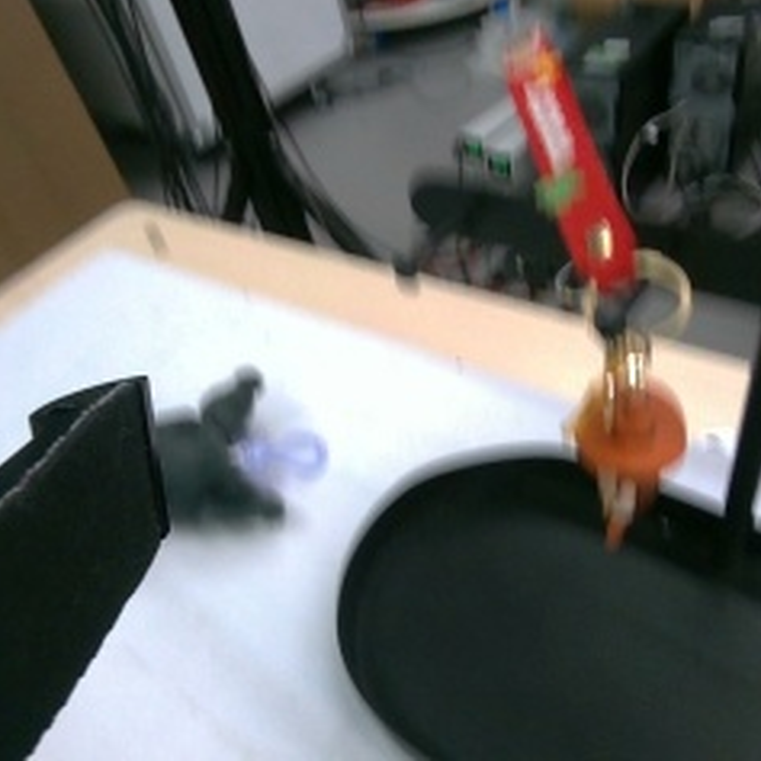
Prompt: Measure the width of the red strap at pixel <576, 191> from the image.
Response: ~0.7 in

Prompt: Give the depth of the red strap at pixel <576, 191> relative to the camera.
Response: ~7.7 in

